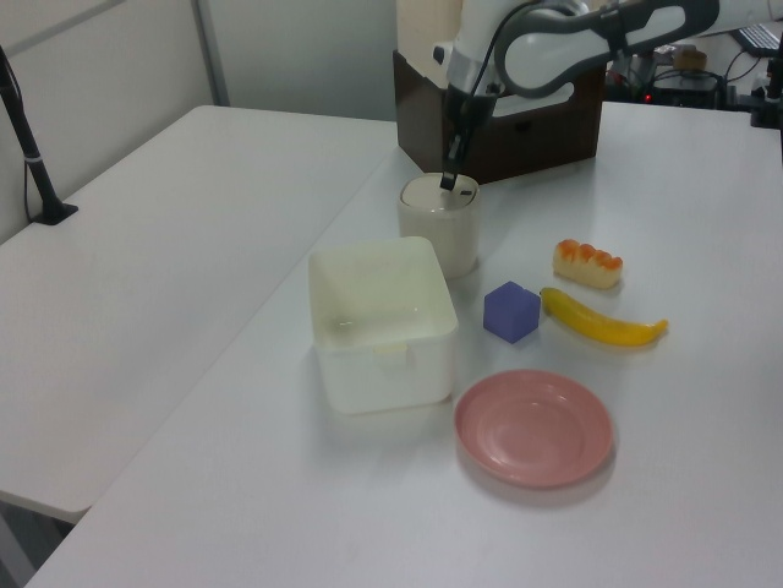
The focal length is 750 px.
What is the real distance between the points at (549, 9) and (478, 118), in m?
0.193
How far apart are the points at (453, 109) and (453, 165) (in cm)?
8.3
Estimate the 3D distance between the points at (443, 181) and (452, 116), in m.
0.122
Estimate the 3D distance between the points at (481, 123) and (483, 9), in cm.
16.7
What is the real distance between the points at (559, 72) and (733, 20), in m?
0.199
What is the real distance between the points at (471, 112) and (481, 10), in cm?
14.5
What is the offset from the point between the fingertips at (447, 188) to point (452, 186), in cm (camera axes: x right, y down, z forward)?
0.7, 0.0, -1.2
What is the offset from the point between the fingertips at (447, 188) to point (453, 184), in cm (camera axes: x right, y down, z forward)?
0.9, -0.4, -1.5
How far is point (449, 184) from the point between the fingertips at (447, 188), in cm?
2.2
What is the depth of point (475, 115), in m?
1.079
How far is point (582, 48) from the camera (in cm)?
88.4
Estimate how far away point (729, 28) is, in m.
0.868
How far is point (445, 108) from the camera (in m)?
1.098
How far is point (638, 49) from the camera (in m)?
0.871
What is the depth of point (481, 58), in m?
1.017
